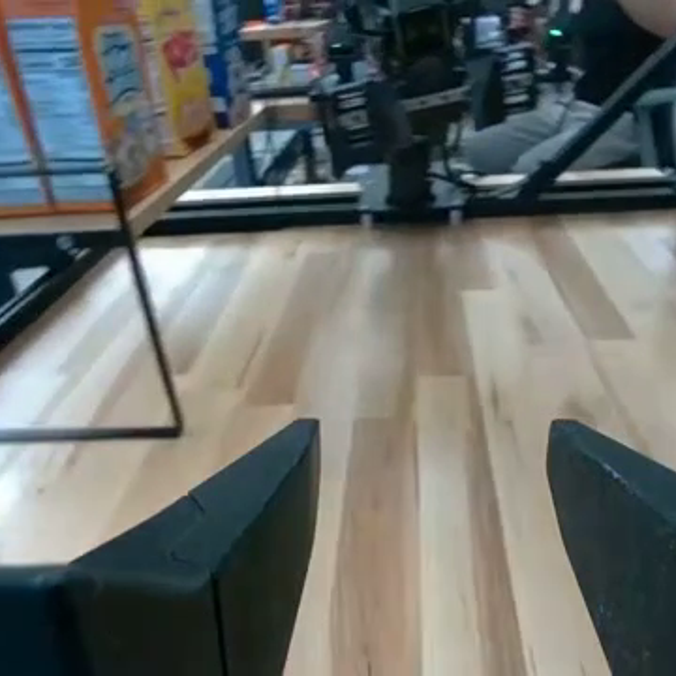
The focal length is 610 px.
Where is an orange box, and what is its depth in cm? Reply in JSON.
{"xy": [76, 36], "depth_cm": 31.6}
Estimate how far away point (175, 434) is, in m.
0.413
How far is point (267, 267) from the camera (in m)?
0.658
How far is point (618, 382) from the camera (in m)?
0.437
